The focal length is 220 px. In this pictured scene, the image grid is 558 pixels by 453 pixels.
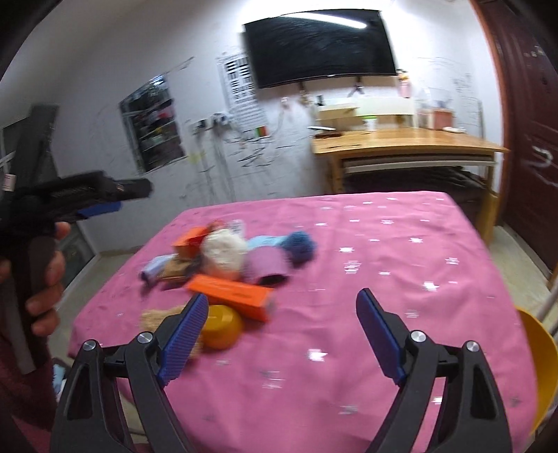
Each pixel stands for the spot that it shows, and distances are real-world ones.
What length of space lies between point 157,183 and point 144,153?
0.321 meters

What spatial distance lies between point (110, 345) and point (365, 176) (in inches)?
52.33

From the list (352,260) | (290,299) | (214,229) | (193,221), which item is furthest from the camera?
(193,221)

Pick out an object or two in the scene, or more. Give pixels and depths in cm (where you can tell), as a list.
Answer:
- yellow cap (221, 326): 15.8 cm
- yellow container (542, 366)

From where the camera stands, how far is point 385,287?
0.594 feet

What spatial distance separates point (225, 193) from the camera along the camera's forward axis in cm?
169.4

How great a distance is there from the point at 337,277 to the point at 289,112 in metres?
1.417

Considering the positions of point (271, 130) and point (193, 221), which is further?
point (271, 130)

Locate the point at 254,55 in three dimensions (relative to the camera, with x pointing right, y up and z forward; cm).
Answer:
(-16.2, 115.7, 110.3)

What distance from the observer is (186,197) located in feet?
5.760

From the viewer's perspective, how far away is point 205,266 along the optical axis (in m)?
0.241

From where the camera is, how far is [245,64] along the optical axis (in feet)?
3.897

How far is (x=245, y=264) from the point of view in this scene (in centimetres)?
23.4

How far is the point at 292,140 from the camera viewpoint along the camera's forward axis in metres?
1.442

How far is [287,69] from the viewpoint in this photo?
113.7 cm

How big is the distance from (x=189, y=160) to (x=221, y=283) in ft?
5.427

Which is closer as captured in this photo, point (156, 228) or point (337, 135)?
point (337, 135)

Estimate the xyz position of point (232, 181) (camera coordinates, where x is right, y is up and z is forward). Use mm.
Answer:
(-368, 358, 1639)
